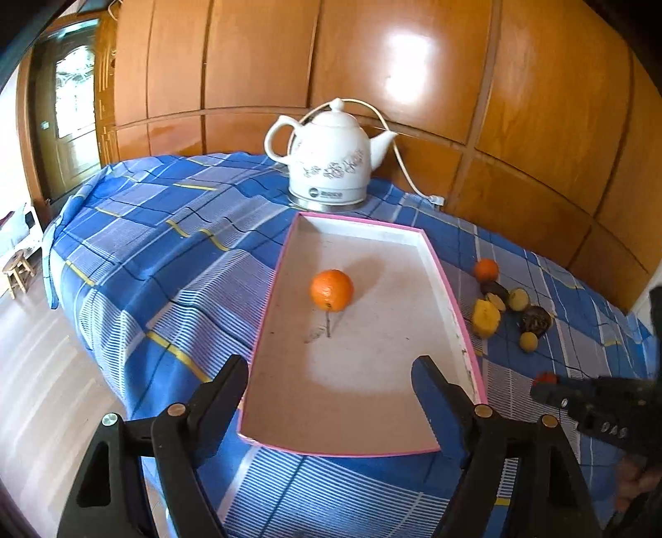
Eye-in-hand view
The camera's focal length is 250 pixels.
### Pulled directly away from the camera, would the orange at 332,288 lead the way ahead of the white kettle?
No

### If the white kettle and the orange at 332,288 swapped places, would the white kettle end up closer to the camera than it is now?
Yes

